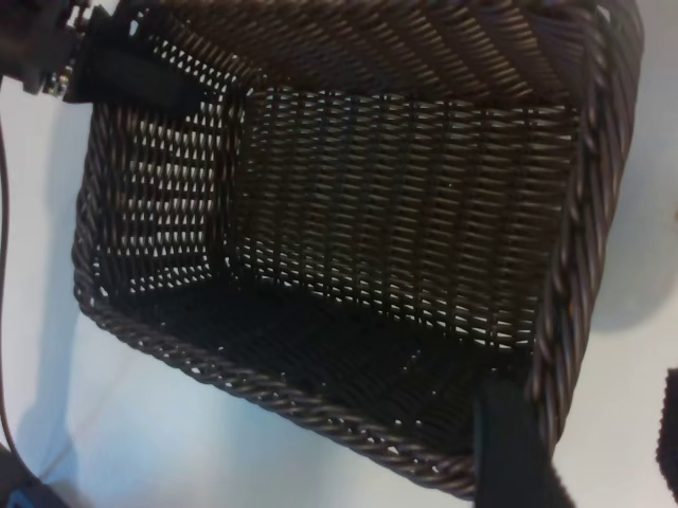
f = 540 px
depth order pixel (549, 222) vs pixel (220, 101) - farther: pixel (220, 101)
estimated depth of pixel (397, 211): 34.4 cm
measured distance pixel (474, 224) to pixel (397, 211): 5.0 cm
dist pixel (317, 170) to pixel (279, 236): 5.4 cm
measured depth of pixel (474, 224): 31.8 cm
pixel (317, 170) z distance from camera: 37.9 cm
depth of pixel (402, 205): 34.3 cm
